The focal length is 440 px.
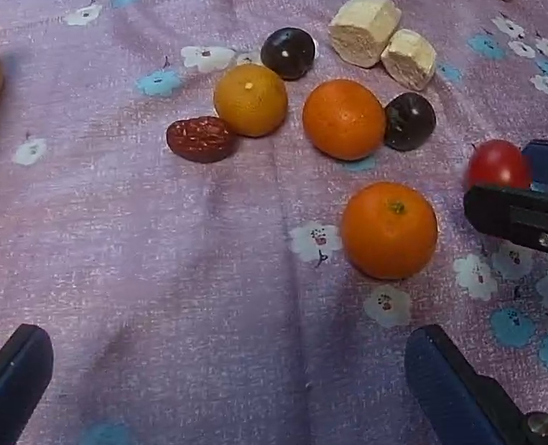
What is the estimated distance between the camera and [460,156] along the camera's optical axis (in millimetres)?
193

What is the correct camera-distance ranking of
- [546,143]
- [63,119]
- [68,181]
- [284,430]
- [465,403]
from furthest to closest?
1. [63,119]
2. [68,181]
3. [546,143]
4. [284,430]
5. [465,403]

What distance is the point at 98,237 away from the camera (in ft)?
0.547

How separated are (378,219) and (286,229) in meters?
0.040

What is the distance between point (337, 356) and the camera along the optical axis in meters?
0.146

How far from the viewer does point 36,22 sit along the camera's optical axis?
0.249 metres

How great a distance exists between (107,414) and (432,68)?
8.03 inches

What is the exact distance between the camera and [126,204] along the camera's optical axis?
0.574ft

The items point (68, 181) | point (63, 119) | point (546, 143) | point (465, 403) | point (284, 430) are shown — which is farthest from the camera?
point (63, 119)

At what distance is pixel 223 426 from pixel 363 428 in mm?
46

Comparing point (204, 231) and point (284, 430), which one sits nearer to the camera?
point (284, 430)

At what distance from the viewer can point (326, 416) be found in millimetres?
135

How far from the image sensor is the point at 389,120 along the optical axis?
18.4cm

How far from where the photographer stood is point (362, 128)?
0.560ft

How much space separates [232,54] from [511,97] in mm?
158

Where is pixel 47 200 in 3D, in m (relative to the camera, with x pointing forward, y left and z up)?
(0.175, 0.099, 0.009)

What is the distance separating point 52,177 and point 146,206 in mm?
50

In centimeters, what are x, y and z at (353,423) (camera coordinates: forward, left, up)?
(13.4, -2.8, -6.6)

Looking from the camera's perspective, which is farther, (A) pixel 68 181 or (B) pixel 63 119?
(B) pixel 63 119

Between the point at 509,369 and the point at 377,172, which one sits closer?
the point at 509,369

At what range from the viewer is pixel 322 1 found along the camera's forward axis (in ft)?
0.814

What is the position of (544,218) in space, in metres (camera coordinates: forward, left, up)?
(0.119, -0.085, 0.000)

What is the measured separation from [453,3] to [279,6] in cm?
12.7
